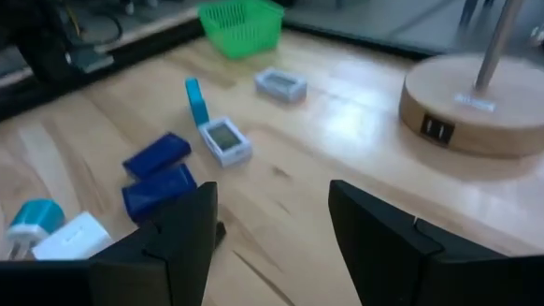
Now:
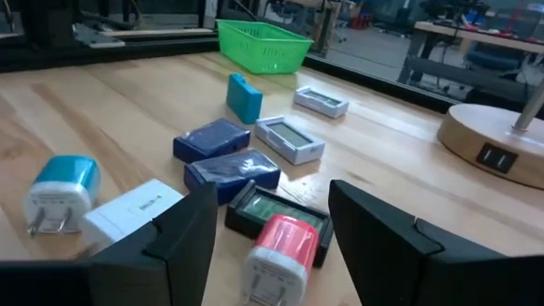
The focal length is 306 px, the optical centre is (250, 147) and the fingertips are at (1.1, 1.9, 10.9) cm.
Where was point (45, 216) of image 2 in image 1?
[20, 247]
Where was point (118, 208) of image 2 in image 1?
[53, 241]
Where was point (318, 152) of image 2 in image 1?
[245, 152]
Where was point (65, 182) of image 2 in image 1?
[29, 223]
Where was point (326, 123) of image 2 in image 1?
[281, 109]
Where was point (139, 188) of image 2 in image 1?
[72, 221]
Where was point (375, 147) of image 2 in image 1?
[318, 131]
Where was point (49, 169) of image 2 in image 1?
[22, 212]
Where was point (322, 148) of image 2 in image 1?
[249, 148]
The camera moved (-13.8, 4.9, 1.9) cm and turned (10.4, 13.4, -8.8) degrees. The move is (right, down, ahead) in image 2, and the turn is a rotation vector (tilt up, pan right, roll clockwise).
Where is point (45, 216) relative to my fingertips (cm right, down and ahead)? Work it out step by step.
In image 1: (20, 247)
Lens distortion: small
With the camera's turn undone = (20, 247) rotated by (-10.4, -13.4, 8.8) degrees = (-172, 293)
Shift in x = -172 - 45 = -217 px
Pixels from centre = -172 - 250 = -422 px
Depth = (focal length * move right - pixels from centre * move ahead) / shift = (306 * (-13.8) - (-422) * 1.9) / (-217) = (-4222.8 - (-801.8)) / (-217) = -3421 / (-217) = 15.8 cm
Right of the camera: about -10.8 cm
Down from the camera: about 3.6 cm
Offset = (right, down, depth) - fingertips = (-10.8, 3.6, 15.8) - (1.1, 1.9, 10.9) = (-11.9, 1.7, 4.9) cm
Between the fingers? no
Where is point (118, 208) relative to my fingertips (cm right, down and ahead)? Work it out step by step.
In image 1: (53, 241)
Lens distortion: small
With the camera's turn undone = (53, 241) rotated by (-10.4, -13.4, 8.8) degrees = (-114, 288)
Shift in x = -114 - 118 = -232 px
Pixels from centre = -114 - 250 = -364 px
Depth = (focal length * move right - pixels from centre * move ahead) / shift = (306 * (-13.8) - (-364) * 1.9) / (-232) = (-4222.8 - (-691.6)) / (-232) = -3531.2 / (-232) = 15.2 cm
Right of the camera: about -6.7 cm
Down from the camera: about 3.1 cm
Offset = (right, down, depth) - fingertips = (-6.7, 3.1, 15.2) - (1.1, 1.9, 10.9) = (-7.8, 1.2, 4.3) cm
Between the fingers? no
